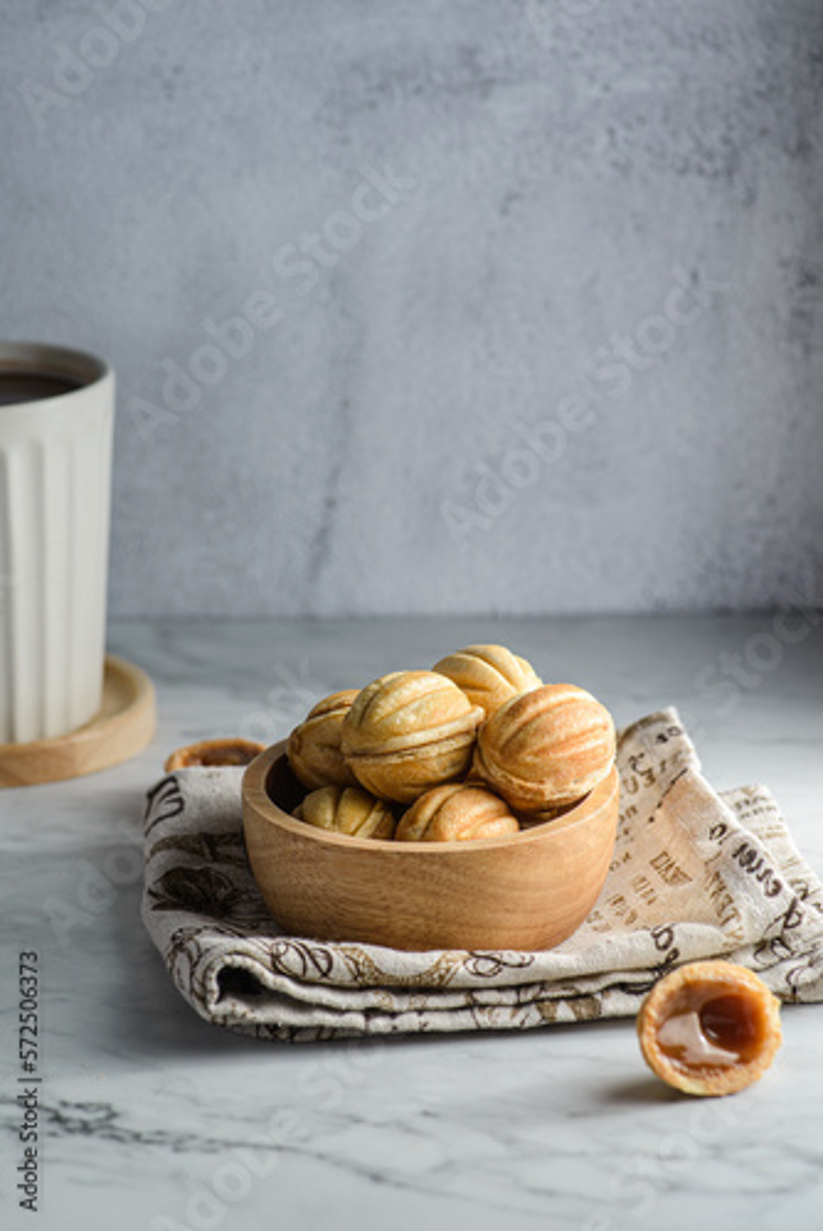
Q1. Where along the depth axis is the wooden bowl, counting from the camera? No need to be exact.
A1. Around 72 centimetres

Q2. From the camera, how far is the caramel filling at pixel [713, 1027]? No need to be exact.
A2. Around 71 centimetres

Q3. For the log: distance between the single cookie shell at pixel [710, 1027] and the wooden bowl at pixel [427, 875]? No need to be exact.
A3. Around 9 centimetres

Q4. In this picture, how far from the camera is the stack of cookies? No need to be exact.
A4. Around 74 centimetres

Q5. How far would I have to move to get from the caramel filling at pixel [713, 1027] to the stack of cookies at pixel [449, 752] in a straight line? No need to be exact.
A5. Around 11 centimetres

